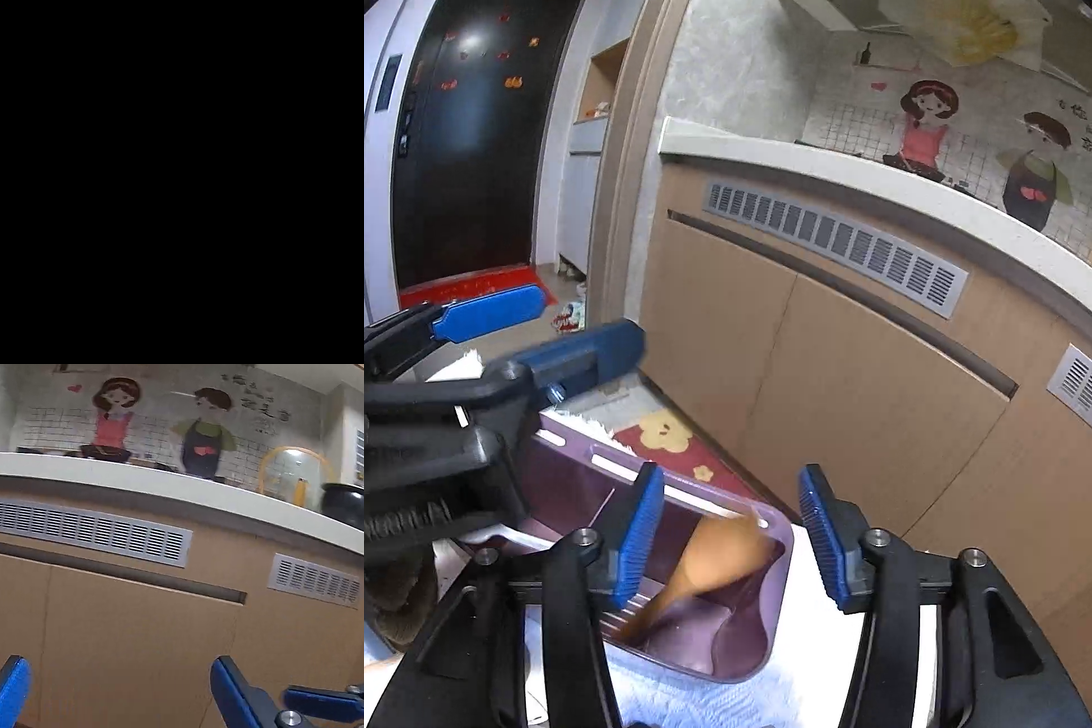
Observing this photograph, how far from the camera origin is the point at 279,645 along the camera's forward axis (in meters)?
0.66

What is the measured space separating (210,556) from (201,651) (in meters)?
0.22

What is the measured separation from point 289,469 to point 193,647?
2.927ft

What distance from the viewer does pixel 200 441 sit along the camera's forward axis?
1155 millimetres

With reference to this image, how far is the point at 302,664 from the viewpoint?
66.9 cm

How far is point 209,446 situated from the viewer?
115.9 centimetres

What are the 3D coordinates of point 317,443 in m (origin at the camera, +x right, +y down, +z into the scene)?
(0.644, -0.478, 1.189)

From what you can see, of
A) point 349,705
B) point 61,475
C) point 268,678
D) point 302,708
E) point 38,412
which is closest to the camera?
point 349,705

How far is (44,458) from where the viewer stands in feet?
1.79

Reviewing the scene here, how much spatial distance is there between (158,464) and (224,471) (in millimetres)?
271

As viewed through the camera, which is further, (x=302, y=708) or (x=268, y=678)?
(x=268, y=678)

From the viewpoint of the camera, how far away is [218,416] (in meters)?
1.15

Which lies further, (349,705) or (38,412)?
(38,412)

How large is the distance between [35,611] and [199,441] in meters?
0.91

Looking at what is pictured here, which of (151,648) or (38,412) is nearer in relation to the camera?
(151,648)

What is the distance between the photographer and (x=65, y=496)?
583 millimetres

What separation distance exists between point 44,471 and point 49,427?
72.0cm

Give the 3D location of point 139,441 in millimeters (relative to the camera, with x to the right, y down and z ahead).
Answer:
(-160, -433, 1139)

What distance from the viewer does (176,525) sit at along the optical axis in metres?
0.61

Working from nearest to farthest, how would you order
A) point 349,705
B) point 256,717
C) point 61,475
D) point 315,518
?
point 256,717 < point 349,705 < point 61,475 < point 315,518

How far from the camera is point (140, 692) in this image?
646 mm

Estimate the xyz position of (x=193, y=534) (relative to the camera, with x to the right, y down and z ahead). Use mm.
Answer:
(24, -25, 613)

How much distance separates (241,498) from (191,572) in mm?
188
